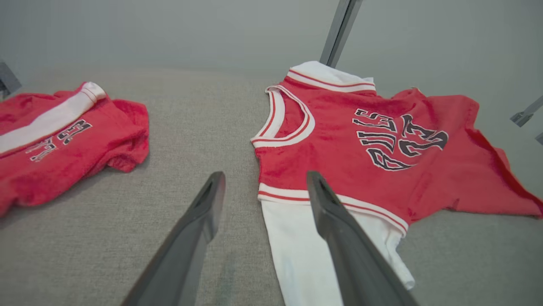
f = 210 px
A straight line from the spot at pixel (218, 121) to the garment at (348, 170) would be 17.5 centimeters long.
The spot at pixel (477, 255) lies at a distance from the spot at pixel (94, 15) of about 83.3 centimeters.
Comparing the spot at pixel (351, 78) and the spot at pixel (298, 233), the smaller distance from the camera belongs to the spot at pixel (298, 233).
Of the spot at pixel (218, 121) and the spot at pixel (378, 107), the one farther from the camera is the spot at pixel (378, 107).
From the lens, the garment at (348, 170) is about 24.3 centimeters away.
